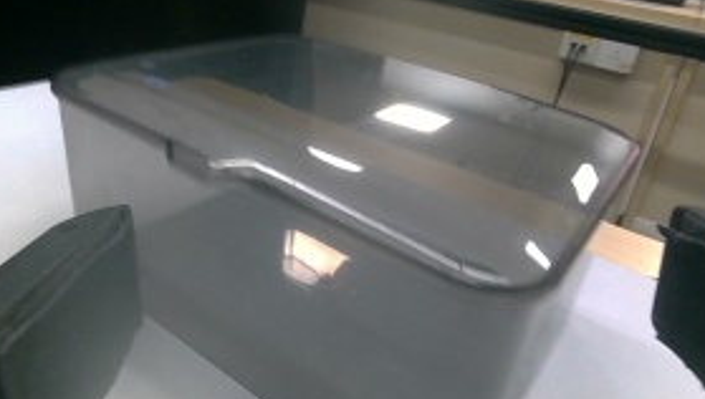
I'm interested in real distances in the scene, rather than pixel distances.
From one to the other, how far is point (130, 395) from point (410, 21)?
1.46 meters

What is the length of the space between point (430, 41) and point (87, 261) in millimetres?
1537

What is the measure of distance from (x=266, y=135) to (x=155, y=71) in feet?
0.28

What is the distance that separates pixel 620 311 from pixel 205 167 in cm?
24.5

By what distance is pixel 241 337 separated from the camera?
22.1 cm

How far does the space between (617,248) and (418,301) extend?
1.038 feet

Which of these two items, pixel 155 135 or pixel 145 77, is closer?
pixel 155 135

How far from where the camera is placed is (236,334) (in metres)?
0.22

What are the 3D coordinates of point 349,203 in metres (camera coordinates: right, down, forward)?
(-0.001, 0.001, 0.171)

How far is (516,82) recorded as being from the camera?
143.2 centimetres

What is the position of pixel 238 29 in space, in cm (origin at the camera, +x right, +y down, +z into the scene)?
(-30.1, -45.3, 144.0)

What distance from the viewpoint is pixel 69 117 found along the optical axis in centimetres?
24.1

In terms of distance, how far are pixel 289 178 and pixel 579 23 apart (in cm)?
96.9

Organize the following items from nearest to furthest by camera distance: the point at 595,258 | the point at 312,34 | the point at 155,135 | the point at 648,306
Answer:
the point at 155,135 < the point at 648,306 < the point at 595,258 < the point at 312,34

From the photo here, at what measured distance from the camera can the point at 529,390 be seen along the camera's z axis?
24.9 cm

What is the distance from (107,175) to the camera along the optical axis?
0.24 meters

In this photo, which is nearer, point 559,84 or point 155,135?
point 155,135

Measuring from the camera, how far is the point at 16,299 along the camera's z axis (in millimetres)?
63

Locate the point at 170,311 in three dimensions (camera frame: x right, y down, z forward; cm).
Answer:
(-8.2, 5.0, 24.6)

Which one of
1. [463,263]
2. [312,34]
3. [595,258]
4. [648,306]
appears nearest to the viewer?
[463,263]

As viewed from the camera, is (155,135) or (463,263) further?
(155,135)

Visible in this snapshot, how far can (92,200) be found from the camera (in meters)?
0.26

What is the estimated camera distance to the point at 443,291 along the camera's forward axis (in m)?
0.15
